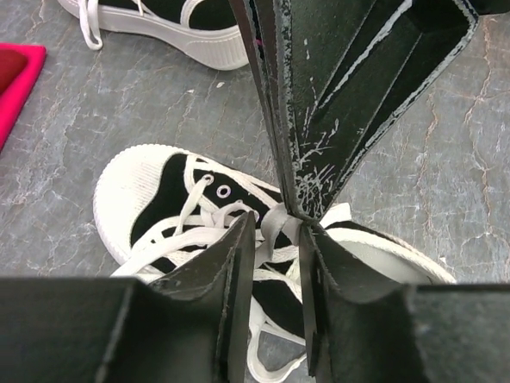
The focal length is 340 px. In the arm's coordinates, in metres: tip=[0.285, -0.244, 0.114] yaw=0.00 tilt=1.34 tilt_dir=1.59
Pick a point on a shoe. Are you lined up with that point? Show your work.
Shoe: pixel (178, 7)
Spot straight below the gripper: (282, 242)
Error right in the image ≈ -0.083 m
Error up in the image ≈ 0.192 m
Image right, in the arm's axes = (cos(yaw), sin(yaw)) = (cos(0.00), sin(0.00)) = (1.000, 0.000)
Image up, in the arm's axes = (-sin(yaw), cos(yaw)) = (0.000, 1.000)
Move = error right * image right + error up * image up = -0.083 * (1.000, 0.000) + 0.192 * (0.000, 1.000) = (-0.083, 0.192) m
New position = tip + move = (0.285, -0.244) + (-0.083, 0.192) = (0.202, -0.052) m
Distance to move = sqrt((-0.083)^2 + 0.192^2) = 0.209 m
Lined up (within 0.02 m)? 0.209 >= 0.02, so no
